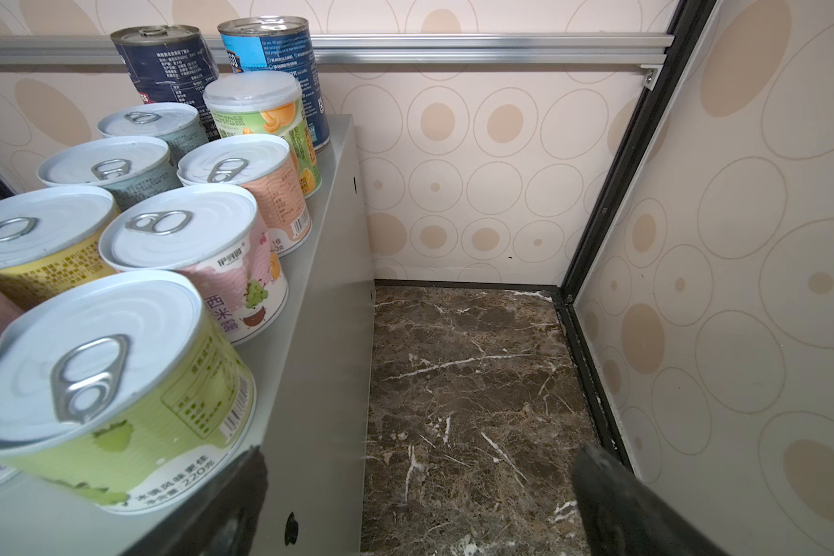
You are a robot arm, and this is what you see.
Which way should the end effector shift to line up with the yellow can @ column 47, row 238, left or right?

Left

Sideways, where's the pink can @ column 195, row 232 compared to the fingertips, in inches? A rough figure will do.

Left 5 in

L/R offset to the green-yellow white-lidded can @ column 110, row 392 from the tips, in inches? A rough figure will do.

Left 4 in

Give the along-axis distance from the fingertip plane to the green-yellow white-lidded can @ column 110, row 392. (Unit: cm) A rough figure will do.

2 cm

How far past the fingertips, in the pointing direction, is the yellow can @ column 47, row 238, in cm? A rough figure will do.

9 cm

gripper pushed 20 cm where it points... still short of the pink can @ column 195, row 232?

No

